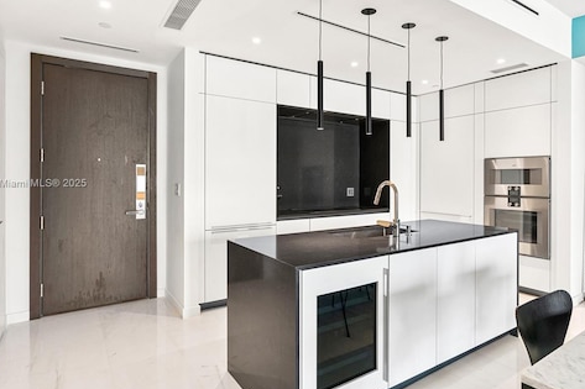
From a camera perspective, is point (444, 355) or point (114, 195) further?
point (114, 195)

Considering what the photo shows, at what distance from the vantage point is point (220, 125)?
13.1ft

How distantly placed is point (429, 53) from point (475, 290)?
226 centimetres

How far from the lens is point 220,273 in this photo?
407cm

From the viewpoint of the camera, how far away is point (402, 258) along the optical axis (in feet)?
7.43

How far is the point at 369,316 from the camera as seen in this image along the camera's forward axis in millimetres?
2169

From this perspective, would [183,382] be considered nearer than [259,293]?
No

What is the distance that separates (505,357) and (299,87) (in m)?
3.30

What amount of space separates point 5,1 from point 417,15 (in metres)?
2.97

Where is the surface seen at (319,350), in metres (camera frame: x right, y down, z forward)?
(0.14, 0.79, 2.00)

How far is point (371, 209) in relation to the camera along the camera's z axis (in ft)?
17.0

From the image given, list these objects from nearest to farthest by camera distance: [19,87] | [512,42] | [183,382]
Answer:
[183,382] → [512,42] → [19,87]

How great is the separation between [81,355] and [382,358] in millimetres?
2324

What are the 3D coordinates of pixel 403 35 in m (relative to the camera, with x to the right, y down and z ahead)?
(0.94, -1.35, 3.21)

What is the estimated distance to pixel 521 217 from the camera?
4.29m

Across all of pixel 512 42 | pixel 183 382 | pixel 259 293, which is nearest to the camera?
pixel 259 293

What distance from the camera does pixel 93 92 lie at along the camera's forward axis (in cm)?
416

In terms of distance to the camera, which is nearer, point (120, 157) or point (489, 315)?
point (489, 315)

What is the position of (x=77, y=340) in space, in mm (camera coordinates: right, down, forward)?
(-1766, 1204, 3434)

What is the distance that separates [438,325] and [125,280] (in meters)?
3.31

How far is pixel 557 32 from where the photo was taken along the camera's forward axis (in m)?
3.46

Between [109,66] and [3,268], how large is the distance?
2.15 m

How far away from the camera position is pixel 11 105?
3.83 m
